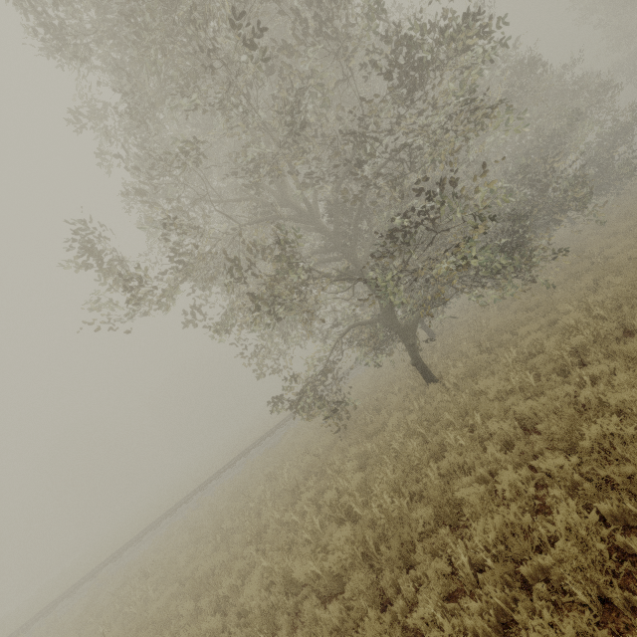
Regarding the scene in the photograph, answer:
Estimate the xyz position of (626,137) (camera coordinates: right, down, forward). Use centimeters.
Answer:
(1826, -1071, 1888)

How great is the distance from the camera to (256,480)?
52.5ft

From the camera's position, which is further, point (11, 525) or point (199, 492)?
point (11, 525)

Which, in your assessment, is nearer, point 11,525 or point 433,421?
point 433,421

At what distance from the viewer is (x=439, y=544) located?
17.1 feet

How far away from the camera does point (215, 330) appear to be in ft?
33.7

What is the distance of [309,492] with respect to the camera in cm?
1038

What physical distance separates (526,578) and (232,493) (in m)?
14.3

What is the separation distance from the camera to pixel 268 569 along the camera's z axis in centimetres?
752

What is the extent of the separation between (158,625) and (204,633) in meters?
3.55

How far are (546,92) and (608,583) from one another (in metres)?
24.2

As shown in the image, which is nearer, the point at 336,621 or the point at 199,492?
the point at 336,621

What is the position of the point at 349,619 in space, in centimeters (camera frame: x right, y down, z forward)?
(48, 457, 483)

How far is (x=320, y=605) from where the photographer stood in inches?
235

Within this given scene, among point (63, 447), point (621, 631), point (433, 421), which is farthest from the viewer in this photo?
point (63, 447)

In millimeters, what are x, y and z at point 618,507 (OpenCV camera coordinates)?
(3864, 2429, 4102)

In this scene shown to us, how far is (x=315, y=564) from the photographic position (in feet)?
20.5

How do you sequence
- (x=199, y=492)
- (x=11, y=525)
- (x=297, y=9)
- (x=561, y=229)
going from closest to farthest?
(x=297, y=9) < (x=199, y=492) < (x=561, y=229) < (x=11, y=525)

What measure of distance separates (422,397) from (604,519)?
713cm

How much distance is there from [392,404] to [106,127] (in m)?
14.0

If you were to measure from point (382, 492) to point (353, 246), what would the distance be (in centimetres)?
804
